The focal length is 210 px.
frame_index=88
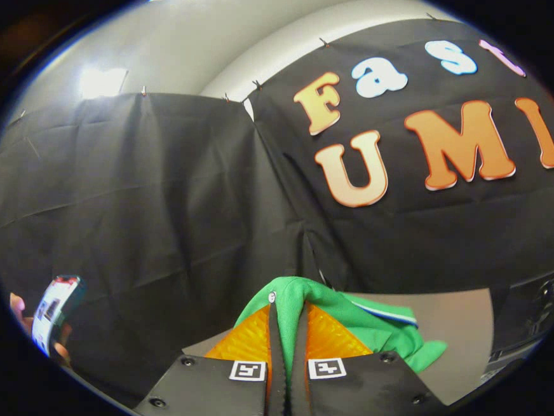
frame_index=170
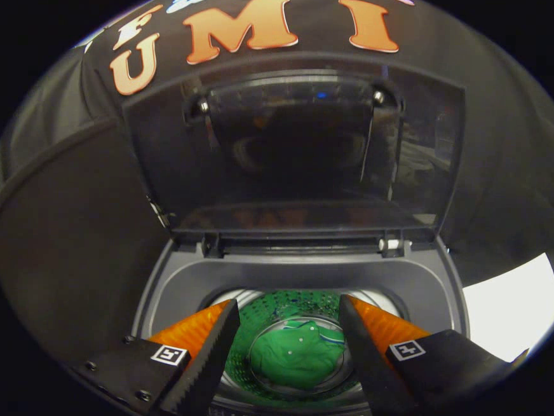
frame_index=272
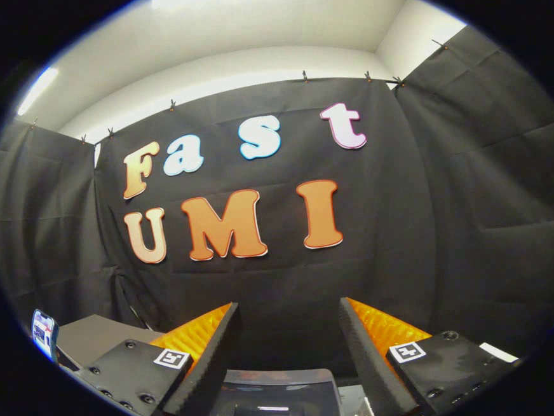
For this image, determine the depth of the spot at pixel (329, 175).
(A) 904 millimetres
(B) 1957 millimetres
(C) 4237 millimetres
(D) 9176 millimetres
A
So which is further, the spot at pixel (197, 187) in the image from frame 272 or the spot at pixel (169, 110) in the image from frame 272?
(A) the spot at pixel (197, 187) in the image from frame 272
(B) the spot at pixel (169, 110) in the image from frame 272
B
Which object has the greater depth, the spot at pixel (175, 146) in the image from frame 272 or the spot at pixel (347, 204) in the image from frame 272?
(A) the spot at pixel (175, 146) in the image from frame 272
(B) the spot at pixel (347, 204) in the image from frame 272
A
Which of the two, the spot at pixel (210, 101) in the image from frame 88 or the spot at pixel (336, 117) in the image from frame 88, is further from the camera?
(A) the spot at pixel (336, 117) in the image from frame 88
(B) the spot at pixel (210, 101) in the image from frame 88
B
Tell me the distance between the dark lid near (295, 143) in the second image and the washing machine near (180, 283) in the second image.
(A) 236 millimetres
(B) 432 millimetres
A
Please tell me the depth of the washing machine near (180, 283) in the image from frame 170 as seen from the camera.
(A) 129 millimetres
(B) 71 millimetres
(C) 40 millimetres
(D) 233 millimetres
D
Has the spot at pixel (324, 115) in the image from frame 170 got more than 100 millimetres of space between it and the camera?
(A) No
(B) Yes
B
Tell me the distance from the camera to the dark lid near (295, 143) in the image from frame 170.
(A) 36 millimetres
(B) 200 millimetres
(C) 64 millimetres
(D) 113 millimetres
B
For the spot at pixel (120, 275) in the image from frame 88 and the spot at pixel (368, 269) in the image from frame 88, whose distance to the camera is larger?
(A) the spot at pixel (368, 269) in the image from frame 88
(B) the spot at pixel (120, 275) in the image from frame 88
A
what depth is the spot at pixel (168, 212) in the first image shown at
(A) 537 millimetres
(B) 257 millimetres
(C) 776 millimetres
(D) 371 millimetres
C
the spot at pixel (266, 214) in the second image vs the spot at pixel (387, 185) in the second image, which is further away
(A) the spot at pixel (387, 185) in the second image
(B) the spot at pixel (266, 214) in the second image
B
